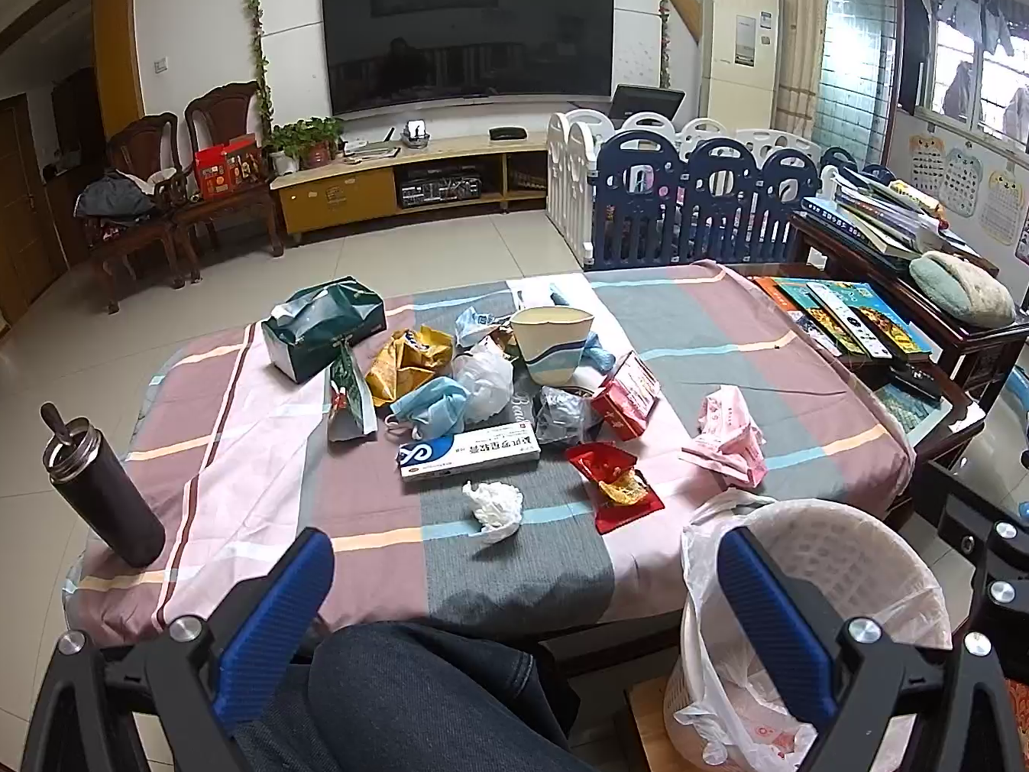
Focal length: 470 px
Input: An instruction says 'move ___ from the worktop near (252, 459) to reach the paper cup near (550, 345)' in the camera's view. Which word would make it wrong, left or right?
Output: left
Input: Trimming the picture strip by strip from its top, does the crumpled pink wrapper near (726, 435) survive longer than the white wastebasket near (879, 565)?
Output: no
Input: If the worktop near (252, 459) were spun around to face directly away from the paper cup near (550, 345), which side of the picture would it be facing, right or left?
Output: left
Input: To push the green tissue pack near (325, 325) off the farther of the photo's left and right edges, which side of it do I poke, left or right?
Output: left
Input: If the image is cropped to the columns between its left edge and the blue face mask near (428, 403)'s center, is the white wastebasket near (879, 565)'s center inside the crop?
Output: no
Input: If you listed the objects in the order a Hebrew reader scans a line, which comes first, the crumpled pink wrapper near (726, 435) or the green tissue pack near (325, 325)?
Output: the crumpled pink wrapper
